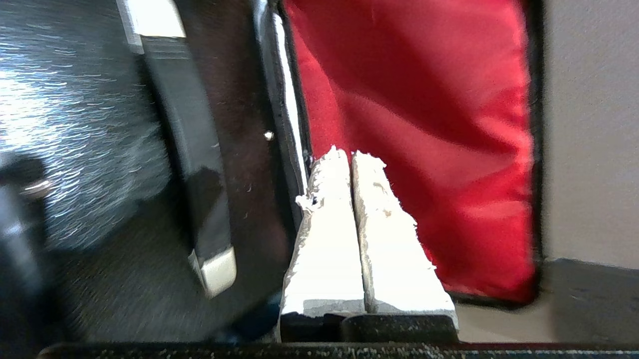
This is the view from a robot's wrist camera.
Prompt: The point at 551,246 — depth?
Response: 300 millimeters

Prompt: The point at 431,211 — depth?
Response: 302 millimeters

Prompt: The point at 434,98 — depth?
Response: 247 millimeters

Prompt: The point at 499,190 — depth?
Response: 268 millimeters

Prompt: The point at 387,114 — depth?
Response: 280 millimeters

